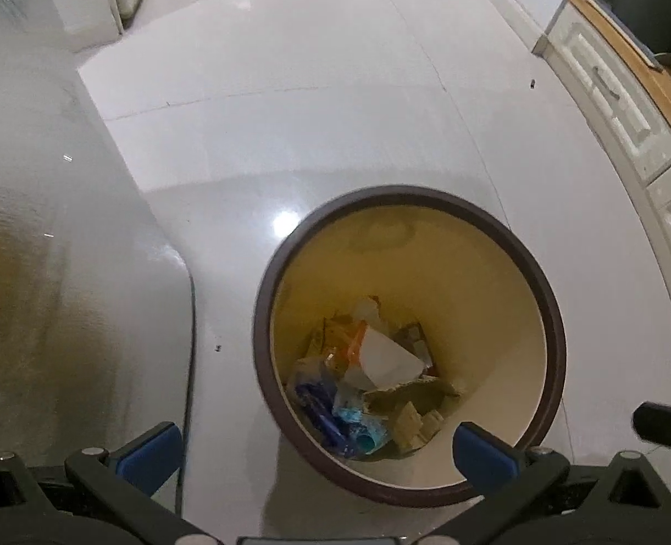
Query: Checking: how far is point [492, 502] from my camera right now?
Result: 6.8 centimeters.
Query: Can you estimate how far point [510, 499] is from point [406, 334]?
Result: roughly 43.9 centimeters
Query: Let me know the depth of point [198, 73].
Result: Close to 72.1 centimeters.
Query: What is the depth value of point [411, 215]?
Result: Somewhere near 35.6 centimeters.
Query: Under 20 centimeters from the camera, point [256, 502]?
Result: No.
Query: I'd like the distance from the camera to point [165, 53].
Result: About 74.3 centimeters from the camera.
